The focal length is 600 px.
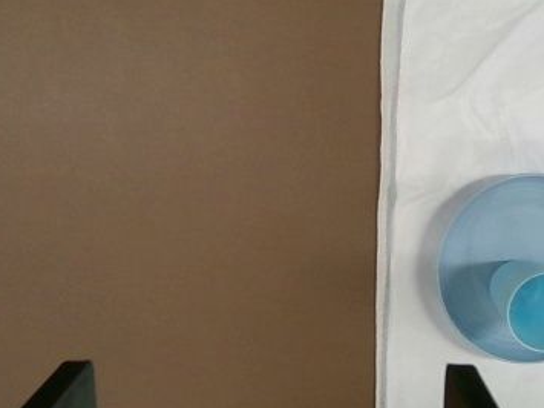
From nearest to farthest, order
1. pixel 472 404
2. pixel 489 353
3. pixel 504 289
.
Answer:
1. pixel 472 404
2. pixel 504 289
3. pixel 489 353

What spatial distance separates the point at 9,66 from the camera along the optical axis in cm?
61.2

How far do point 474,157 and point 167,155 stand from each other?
319mm

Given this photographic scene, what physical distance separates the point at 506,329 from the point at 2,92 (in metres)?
0.58

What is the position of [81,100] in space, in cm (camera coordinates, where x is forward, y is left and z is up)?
(61.5, 19.4, 10.6)

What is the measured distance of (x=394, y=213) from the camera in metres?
0.62

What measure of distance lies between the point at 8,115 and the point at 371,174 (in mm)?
378

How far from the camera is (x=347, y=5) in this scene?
1.964 feet

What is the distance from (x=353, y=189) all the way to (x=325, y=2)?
195mm

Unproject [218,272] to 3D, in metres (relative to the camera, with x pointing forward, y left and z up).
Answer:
(0.631, 0.055, -0.071)

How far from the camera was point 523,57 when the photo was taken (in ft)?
1.96

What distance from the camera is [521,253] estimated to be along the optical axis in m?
0.61

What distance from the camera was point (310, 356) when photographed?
63.9 centimetres

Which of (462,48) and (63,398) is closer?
(63,398)

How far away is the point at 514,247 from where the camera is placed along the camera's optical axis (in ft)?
2.01

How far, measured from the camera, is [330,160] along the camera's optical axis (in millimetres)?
616

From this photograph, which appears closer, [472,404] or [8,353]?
[472,404]

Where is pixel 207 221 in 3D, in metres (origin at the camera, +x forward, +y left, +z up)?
(0.625, 0.066, -0.018)

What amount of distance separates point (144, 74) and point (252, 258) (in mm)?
220

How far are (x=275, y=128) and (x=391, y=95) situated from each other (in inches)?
4.93

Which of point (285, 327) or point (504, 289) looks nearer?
point (504, 289)

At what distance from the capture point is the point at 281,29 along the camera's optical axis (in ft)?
1.98

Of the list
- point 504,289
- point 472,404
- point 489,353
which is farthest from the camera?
point 489,353
